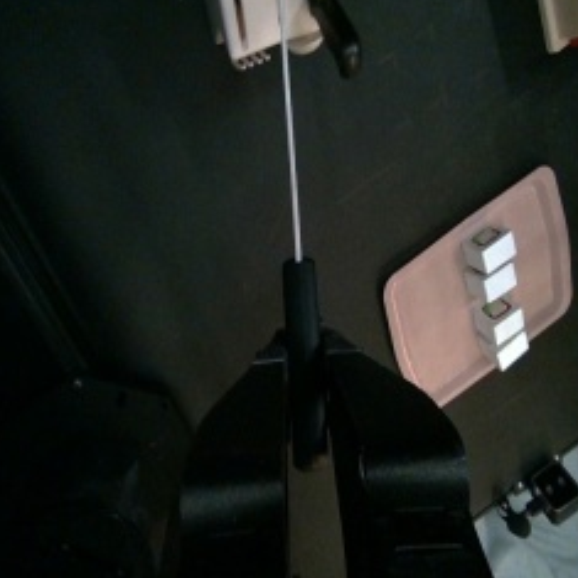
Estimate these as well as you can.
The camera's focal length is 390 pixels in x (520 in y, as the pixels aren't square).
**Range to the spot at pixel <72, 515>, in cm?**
30.8

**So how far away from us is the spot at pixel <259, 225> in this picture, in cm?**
36.3

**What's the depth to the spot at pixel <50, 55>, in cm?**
30.6

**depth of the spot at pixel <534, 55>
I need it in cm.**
36.0

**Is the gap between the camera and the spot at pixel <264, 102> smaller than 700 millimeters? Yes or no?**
yes

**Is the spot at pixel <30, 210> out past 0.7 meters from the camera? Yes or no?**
no

